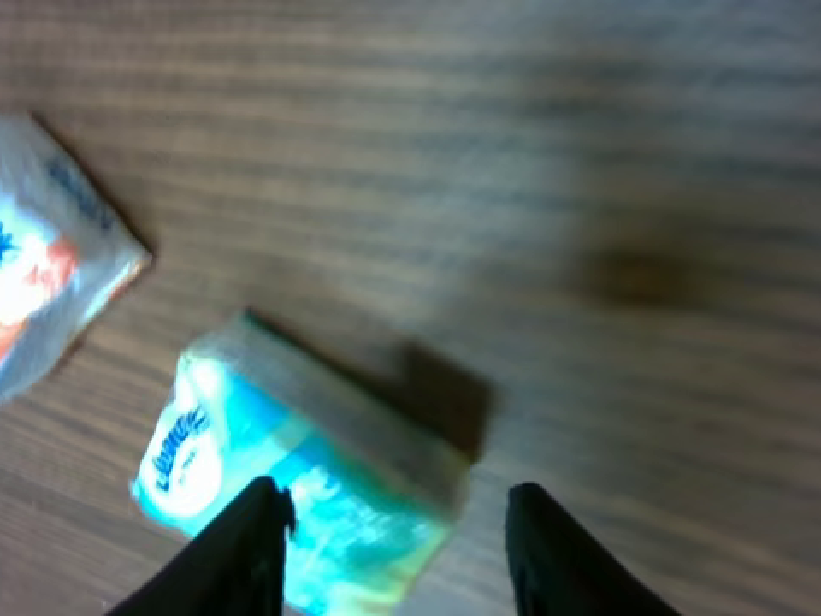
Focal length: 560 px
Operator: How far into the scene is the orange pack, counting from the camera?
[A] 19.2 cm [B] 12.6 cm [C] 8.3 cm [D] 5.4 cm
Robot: B
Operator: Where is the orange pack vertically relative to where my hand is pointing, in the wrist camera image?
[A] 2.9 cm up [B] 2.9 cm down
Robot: A
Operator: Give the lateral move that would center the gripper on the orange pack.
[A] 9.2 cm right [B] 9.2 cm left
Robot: B
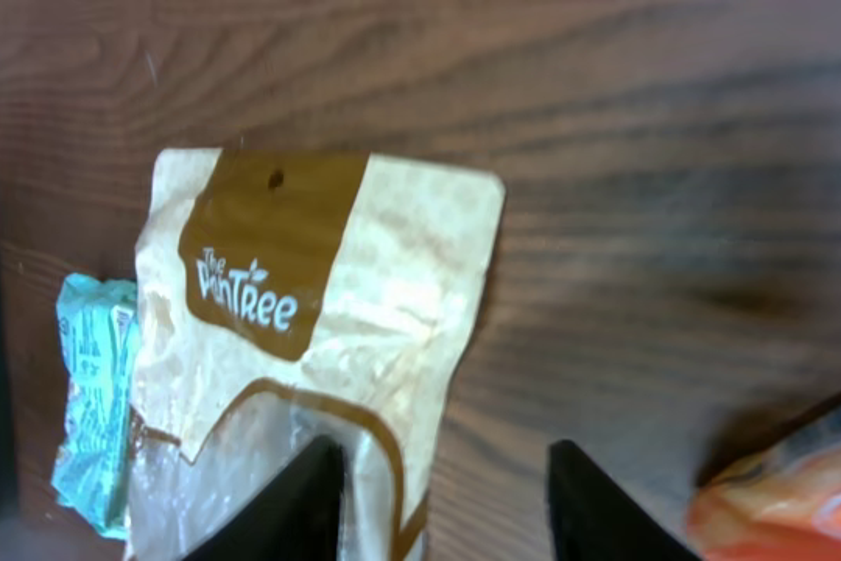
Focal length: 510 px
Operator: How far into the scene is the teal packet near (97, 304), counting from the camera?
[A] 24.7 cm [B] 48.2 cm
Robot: A
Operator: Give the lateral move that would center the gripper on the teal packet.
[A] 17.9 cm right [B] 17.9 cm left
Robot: B
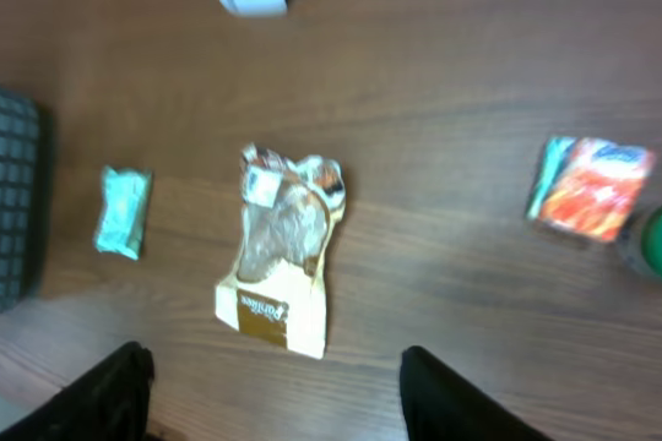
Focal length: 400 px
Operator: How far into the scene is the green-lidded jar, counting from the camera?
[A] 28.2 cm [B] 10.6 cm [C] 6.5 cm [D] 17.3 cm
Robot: A
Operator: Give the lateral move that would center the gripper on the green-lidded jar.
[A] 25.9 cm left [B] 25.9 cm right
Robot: B
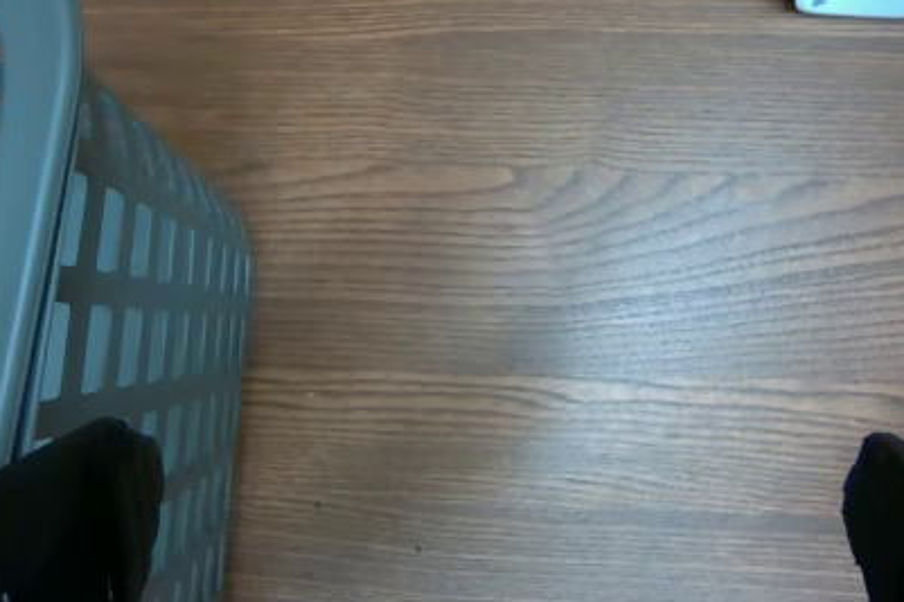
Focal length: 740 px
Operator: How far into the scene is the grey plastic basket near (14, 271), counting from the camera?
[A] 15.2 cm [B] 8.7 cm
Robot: A
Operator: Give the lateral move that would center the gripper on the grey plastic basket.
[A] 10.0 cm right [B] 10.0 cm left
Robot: B
